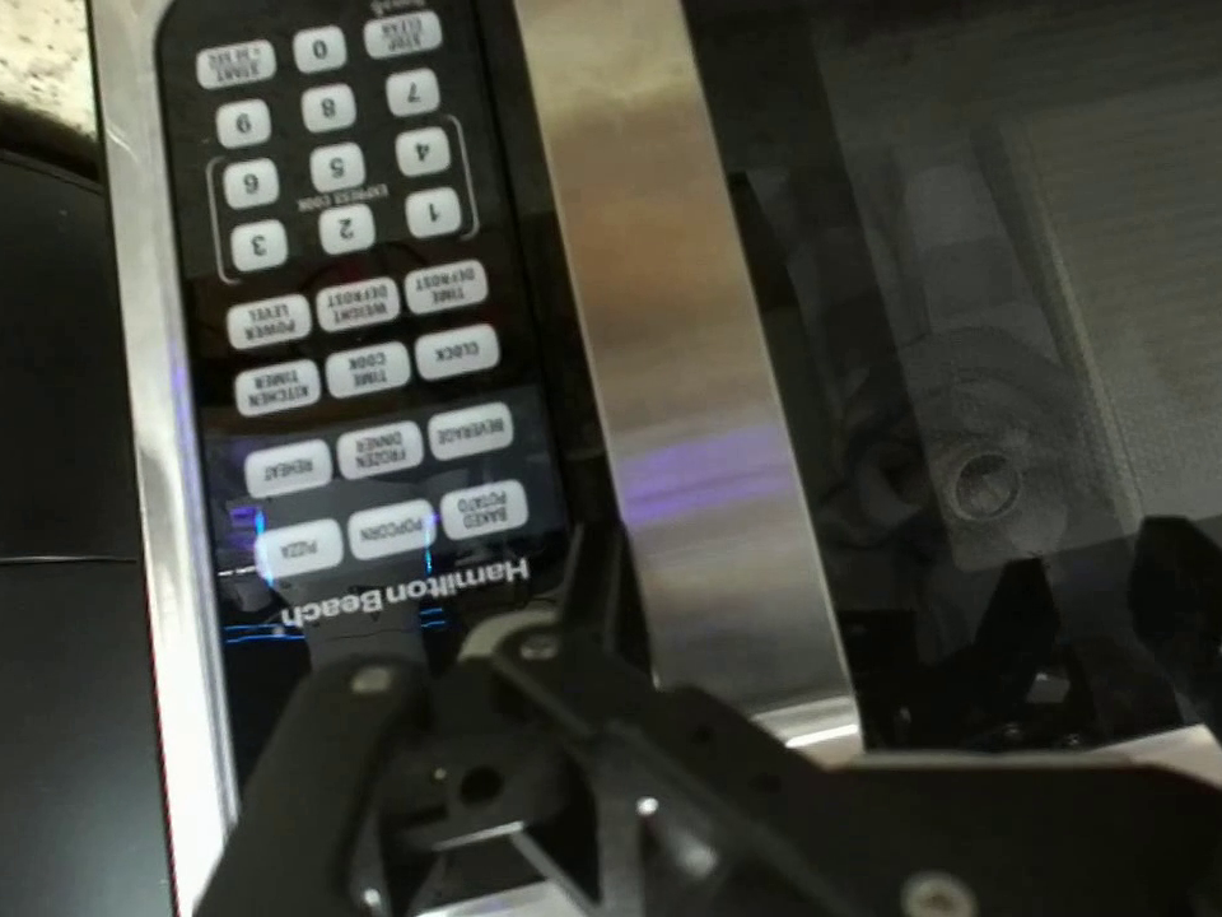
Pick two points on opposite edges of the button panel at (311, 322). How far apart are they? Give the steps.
True size ≈ 7.3 cm
Edge pixels: (190, 335), (532, 299)
Apparent size = √((532 − 190)² + (335 − 299)²) = 344 px
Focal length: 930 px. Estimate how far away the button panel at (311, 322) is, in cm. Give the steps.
Depth = focal length × true size ÷ apparent size = 930 × 7.3 ÷ 344 = 19.7 cm
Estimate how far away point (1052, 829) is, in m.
0.087
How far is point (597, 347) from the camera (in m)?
0.158
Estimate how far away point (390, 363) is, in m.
0.196
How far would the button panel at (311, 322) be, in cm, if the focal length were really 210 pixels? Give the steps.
Depth = focal length × true size ÷ apparent size = 210 × 7.3 ÷ 344 = 4.5 cm
